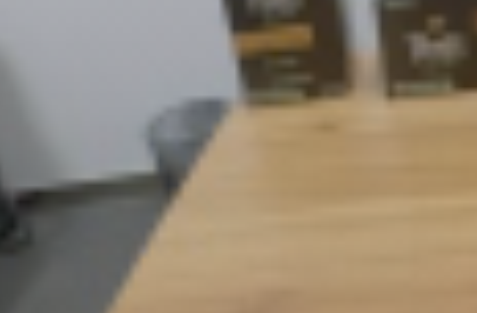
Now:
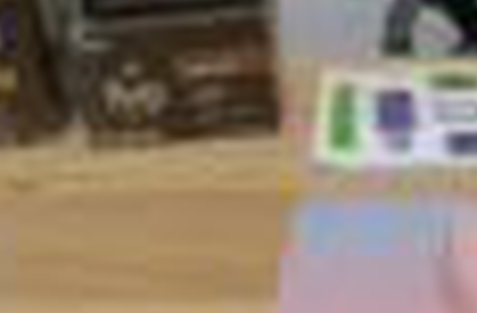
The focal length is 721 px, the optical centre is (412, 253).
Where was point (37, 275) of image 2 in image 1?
[382, 182]
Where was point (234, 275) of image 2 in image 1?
out of view
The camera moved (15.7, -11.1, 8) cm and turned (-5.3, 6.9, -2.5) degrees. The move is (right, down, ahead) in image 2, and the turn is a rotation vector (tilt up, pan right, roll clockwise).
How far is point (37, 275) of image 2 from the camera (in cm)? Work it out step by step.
In image 1: (382, 182)
Lens distortion: too large to triangulate
Depth by eye ≈ 40.7 cm
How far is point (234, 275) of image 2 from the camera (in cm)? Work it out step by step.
In image 1: out of view, so can't triangulate
Depth by eye ≈ 40.7 cm
